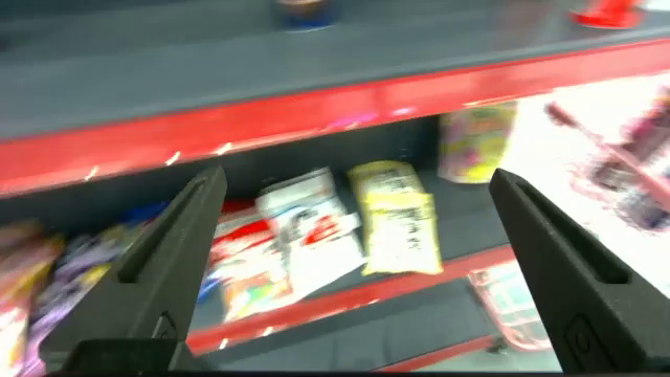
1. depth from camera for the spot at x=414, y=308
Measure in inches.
approximately 40 inches
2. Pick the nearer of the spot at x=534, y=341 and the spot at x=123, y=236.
the spot at x=123, y=236
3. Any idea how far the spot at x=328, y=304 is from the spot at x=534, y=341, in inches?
approximately 27 inches
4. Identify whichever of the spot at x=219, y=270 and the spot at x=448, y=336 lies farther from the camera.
the spot at x=448, y=336
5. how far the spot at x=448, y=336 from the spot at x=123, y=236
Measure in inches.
approximately 33 inches
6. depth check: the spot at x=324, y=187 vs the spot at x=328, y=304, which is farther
the spot at x=324, y=187
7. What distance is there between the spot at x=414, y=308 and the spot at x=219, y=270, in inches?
approximately 24 inches
